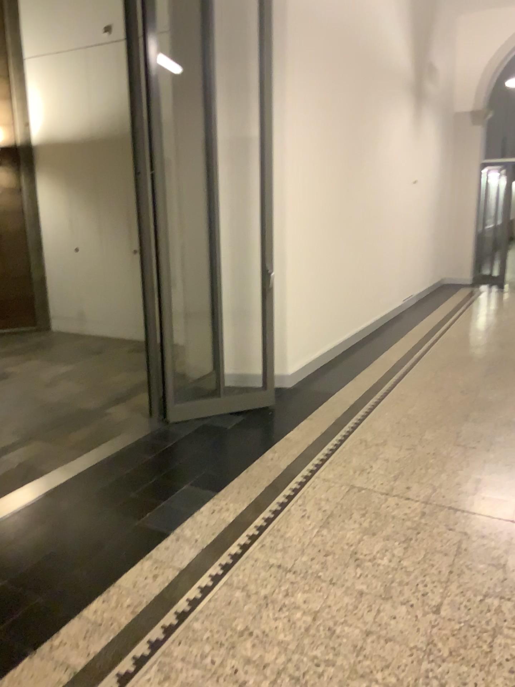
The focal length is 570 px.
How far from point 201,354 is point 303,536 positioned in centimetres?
238

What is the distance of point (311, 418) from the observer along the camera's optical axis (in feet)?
13.0

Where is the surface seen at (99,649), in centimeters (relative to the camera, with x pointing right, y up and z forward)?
(-53, -107, 193)

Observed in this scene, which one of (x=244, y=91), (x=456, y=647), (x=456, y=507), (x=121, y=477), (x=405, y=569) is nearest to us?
(x=456, y=647)

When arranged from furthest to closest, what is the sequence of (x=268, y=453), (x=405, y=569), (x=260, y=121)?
(x=260, y=121), (x=268, y=453), (x=405, y=569)

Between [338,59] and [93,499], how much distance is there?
4009mm

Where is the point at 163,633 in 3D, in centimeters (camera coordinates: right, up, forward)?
(-33, -105, 200)

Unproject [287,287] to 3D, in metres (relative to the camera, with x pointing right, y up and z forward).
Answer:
(0.25, 0.39, 4.55)

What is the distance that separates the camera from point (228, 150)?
14.3 ft

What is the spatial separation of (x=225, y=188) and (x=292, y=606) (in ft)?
10.5

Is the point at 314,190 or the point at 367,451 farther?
the point at 314,190

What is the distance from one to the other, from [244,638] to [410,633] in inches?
23.1

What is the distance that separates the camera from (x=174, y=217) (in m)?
4.69

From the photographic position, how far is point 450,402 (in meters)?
4.25

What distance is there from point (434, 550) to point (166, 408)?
2.12 metres

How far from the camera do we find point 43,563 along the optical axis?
2.40 meters

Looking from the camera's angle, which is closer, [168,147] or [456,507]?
[456,507]

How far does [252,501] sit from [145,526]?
1.79ft

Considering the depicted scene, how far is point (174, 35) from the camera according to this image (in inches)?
171

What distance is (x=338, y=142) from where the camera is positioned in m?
4.97

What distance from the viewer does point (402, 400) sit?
4.33m

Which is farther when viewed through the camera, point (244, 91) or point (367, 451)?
point (244, 91)

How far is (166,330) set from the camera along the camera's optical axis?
4301mm
